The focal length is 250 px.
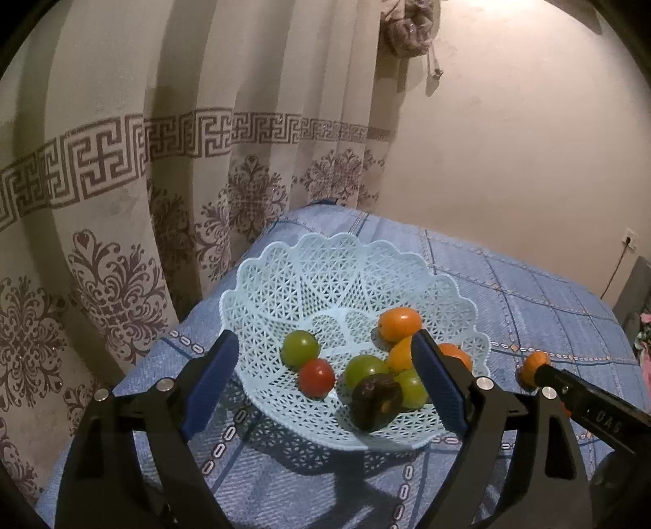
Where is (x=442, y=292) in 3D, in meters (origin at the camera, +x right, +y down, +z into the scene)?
(0.122, 0.026, 0.233)

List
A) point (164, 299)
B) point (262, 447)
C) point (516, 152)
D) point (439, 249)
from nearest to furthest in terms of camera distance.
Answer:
point (262, 447) → point (164, 299) → point (439, 249) → point (516, 152)

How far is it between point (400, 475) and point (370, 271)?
0.20 metres

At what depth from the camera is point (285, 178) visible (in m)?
0.38

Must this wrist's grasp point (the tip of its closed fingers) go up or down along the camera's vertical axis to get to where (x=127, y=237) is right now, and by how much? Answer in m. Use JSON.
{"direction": "up", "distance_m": 0.056}

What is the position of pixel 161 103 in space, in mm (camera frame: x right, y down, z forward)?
(-173, -176, 185)

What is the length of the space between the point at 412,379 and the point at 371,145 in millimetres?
998

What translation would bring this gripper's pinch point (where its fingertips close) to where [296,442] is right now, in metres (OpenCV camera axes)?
(-0.017, 0.085, 0.009)

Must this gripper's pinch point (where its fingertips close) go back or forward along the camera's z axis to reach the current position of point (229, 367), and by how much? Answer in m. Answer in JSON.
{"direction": "back", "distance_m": 0.035}

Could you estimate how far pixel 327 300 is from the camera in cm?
25.7

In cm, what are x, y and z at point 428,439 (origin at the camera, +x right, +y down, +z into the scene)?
(5.7, 9.4, 10.3)

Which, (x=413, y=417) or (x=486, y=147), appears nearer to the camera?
(x=413, y=417)

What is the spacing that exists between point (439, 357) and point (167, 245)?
31.8 cm

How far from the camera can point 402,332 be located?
203 mm

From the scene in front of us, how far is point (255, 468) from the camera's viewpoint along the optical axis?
0.12 metres

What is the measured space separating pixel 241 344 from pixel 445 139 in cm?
109.8

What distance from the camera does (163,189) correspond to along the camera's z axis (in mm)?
241

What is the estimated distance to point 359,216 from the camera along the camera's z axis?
19.09 inches

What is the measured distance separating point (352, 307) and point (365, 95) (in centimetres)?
60.2

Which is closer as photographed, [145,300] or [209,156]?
[145,300]

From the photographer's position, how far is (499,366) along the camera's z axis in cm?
20.7

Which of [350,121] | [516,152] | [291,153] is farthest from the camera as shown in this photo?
[516,152]

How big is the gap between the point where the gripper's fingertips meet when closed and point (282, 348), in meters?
0.07

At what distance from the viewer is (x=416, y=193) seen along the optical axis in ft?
3.41

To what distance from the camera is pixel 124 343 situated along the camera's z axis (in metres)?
0.16

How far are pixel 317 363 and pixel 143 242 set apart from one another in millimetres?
165

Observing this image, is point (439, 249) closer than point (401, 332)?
No
